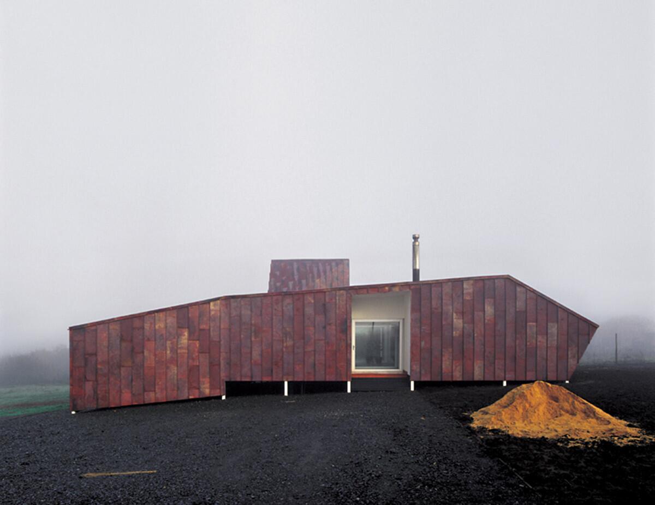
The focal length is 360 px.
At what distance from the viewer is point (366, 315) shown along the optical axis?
14.3 m

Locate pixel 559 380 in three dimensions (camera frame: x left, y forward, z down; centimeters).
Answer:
(-824, 1271, 454)

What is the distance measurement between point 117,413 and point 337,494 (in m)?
8.64

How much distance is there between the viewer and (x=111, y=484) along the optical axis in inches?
239

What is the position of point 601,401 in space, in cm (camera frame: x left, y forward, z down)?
(-811, 1062, 442)

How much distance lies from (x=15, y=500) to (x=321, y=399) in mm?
7751

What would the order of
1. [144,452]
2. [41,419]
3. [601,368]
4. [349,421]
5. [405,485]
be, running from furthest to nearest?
1. [601,368]
2. [41,419]
3. [349,421]
4. [144,452]
5. [405,485]

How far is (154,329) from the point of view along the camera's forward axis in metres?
11.7

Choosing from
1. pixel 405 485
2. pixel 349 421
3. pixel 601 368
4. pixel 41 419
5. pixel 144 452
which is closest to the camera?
pixel 405 485

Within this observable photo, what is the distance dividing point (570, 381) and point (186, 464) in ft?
44.4

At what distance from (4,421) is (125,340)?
4274mm

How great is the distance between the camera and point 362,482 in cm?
585

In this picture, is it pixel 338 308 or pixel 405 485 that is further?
pixel 338 308

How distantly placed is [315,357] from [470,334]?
547 centimetres

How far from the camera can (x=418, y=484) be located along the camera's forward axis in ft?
18.8

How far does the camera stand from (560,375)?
41.4 ft

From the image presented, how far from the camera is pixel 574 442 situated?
7.25 metres

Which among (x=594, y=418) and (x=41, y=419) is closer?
(x=594, y=418)

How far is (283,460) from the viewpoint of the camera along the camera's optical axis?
6828 millimetres

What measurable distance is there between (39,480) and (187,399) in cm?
558

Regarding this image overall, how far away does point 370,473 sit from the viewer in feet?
20.3

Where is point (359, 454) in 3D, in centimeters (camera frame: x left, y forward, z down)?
(-64, 704, 396)

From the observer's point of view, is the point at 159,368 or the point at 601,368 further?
the point at 601,368
